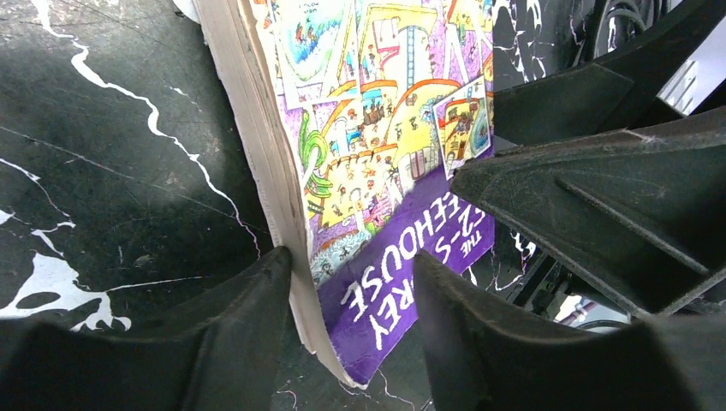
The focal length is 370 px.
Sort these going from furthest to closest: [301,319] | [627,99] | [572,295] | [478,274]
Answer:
[572,295] > [478,274] > [627,99] > [301,319]

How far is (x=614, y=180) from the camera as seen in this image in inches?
4.59

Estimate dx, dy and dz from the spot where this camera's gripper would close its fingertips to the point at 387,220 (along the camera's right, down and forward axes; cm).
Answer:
(1.6, -1.3, 1.0)

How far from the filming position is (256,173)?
0.14 m

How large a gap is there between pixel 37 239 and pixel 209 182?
5.3 cm

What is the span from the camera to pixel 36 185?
10.7cm

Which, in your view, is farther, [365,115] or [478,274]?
[478,274]

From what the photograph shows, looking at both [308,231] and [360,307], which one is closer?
[308,231]

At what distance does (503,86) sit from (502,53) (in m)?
0.02

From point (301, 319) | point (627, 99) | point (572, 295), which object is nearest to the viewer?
point (301, 319)

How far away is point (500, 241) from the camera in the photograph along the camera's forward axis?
27.8cm

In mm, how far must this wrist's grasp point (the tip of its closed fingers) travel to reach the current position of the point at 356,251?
3

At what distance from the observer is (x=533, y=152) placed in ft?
0.41

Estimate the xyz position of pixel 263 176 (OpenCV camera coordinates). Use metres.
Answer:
(-0.034, -0.012, 0.134)

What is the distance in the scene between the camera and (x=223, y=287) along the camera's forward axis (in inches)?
3.93

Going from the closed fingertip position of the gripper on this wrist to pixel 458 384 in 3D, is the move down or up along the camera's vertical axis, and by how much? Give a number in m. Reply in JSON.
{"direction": "down", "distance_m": 0.023}

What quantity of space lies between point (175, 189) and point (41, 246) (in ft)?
0.14

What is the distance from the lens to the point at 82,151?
0.365ft

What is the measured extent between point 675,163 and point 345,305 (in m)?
0.12

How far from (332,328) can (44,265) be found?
0.10m

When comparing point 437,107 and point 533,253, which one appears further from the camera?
point 533,253

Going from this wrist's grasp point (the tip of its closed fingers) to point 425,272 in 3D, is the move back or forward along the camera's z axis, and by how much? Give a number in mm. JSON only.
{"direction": "back", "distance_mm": 28}

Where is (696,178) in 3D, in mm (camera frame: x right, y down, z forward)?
(101, -9, 108)

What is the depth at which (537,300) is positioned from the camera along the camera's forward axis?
332mm

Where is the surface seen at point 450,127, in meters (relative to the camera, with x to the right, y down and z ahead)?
(0.044, -0.038, 0.173)

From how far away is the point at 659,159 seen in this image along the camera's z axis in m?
0.11

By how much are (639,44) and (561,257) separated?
122 mm
